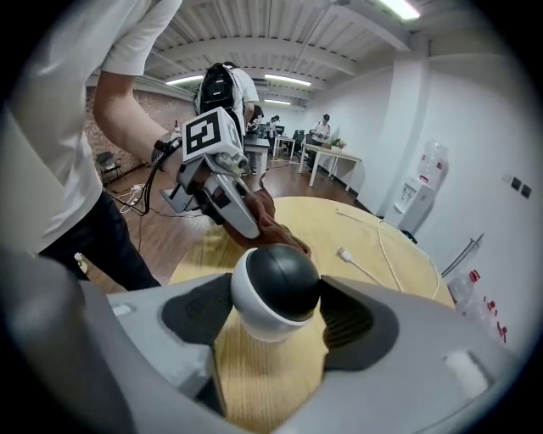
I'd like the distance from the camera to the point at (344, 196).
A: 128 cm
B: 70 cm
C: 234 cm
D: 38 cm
C
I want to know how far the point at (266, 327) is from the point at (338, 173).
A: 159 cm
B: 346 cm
B
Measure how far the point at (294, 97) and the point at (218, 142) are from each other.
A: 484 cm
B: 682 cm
B
